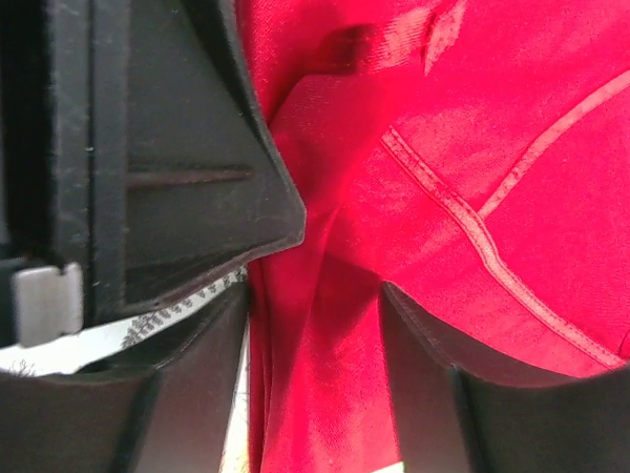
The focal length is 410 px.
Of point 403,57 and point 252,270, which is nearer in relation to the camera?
point 403,57

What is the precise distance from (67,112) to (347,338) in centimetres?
13.9

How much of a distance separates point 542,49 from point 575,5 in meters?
0.021

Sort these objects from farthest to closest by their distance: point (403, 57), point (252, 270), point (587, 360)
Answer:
1. point (587, 360)
2. point (252, 270)
3. point (403, 57)

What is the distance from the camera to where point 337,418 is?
0.181 metres

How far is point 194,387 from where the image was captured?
0.289 ft

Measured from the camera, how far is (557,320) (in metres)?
0.226

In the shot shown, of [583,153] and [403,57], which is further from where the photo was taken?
[583,153]

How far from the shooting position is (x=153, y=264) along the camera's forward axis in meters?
0.083

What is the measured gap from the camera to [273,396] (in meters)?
0.160

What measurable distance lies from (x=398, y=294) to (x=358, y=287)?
1.44 inches

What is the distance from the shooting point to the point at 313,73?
12.6cm

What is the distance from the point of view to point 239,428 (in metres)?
0.169

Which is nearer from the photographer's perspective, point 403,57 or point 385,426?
point 403,57

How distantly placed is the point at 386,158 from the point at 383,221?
24 millimetres

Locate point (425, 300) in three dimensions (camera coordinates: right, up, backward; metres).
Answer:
(0.050, -0.029, -0.186)

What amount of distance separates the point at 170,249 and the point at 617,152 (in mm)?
221

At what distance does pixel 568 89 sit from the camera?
0.592ft

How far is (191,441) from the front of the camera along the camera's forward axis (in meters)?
0.086

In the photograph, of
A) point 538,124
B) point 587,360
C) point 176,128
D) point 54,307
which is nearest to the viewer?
point 54,307

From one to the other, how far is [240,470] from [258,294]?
8.4 centimetres

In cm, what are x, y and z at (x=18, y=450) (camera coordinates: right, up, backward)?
(-3.0, -2.2, -4.2)

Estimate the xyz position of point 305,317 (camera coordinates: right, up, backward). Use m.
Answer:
(-0.004, -0.031, -0.156)
